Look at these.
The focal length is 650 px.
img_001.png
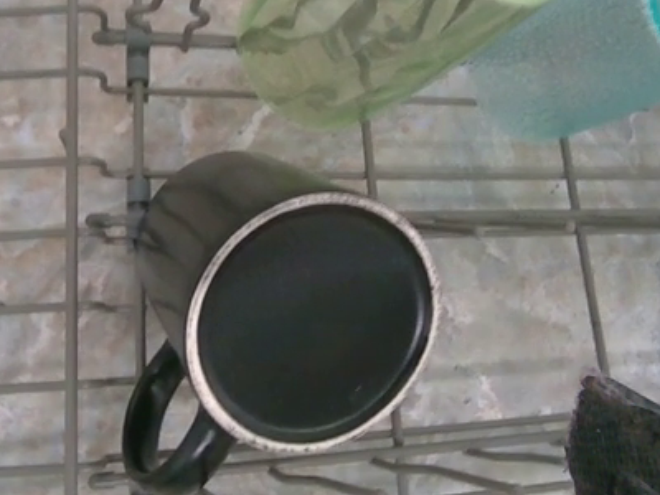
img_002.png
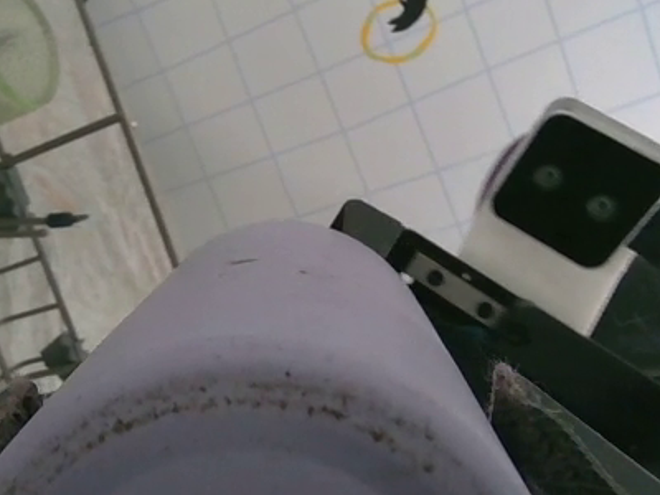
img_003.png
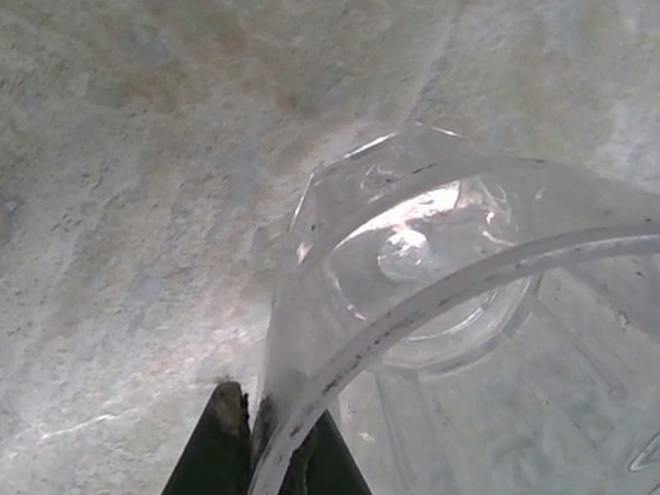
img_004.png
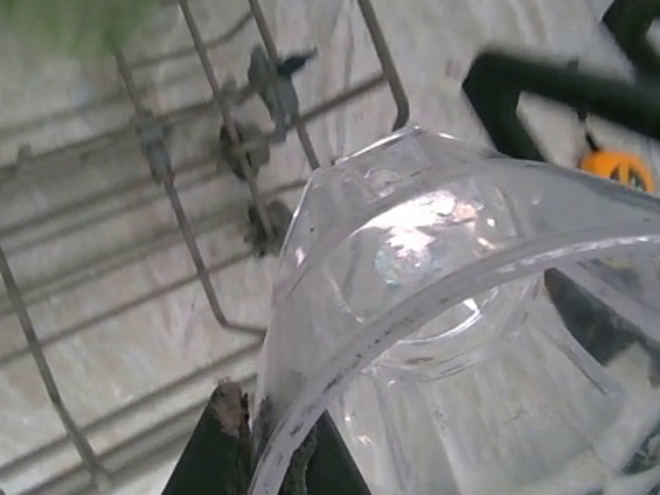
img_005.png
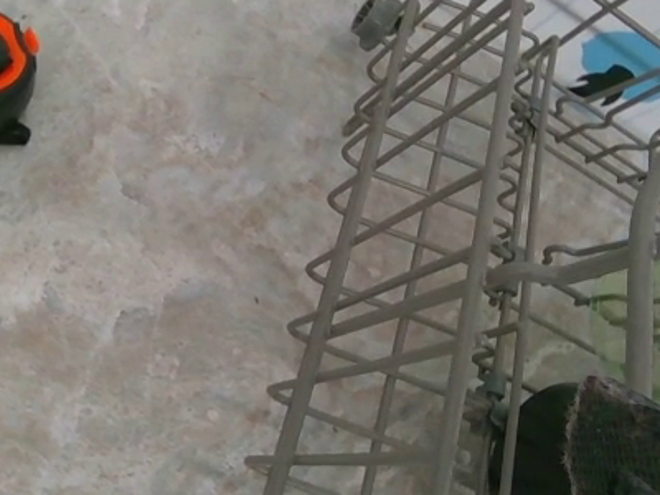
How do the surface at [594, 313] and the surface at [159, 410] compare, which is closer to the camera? I'd say the surface at [159, 410].
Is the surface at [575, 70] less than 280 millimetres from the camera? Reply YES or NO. NO
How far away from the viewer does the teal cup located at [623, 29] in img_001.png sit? About 249 millimetres.
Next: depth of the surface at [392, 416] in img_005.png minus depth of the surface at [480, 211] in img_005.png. About 156 millimetres further away.
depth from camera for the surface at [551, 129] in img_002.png Around 210 millimetres.
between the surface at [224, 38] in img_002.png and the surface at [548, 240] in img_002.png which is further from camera My answer is the surface at [224, 38] in img_002.png.
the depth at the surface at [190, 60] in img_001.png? Somewhere near 327 millimetres.
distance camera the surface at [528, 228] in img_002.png That's 224 millimetres.
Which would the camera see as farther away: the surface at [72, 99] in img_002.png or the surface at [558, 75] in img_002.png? The surface at [558, 75] in img_002.png is further away.
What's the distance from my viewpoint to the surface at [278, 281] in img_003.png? The depth is 179 millimetres.
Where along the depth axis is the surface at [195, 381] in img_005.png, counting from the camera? 294 millimetres or so.
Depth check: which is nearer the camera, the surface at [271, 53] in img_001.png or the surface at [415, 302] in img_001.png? The surface at [415, 302] in img_001.png is closer to the camera.
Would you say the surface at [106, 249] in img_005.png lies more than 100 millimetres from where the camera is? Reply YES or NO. YES
